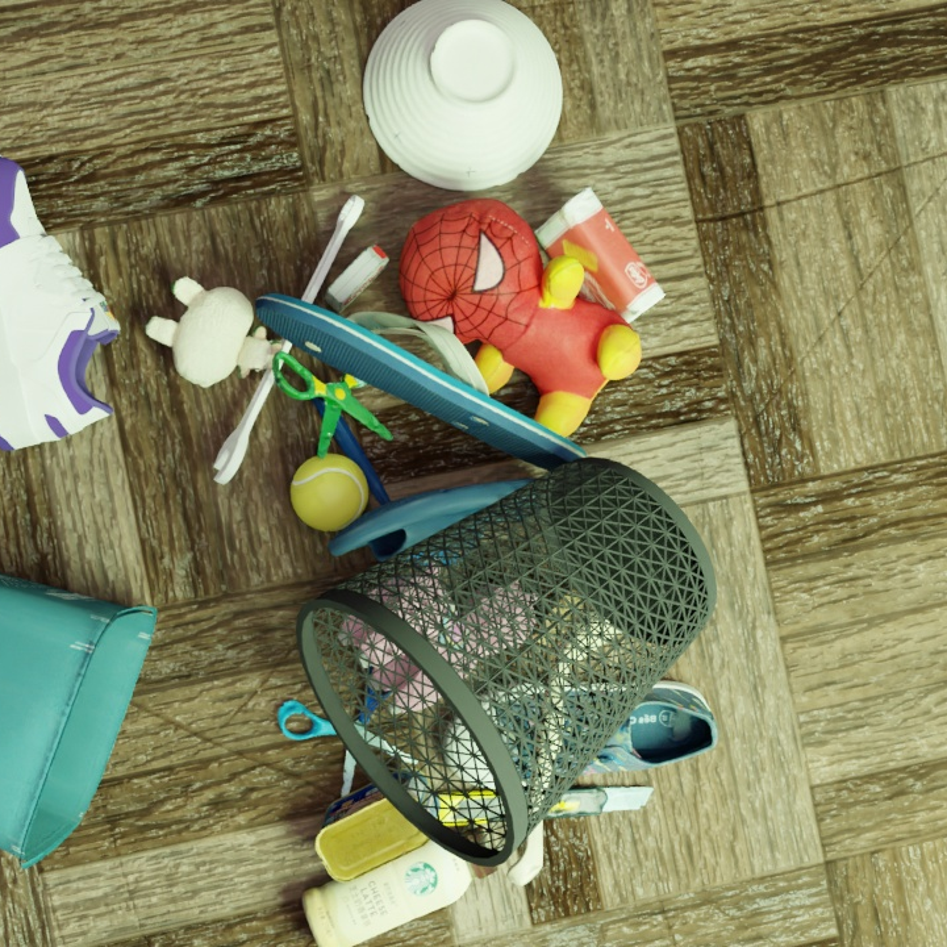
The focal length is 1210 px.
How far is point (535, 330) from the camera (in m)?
0.961
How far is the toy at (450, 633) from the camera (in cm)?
99.9
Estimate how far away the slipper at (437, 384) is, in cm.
95.7
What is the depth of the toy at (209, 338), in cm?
101.6
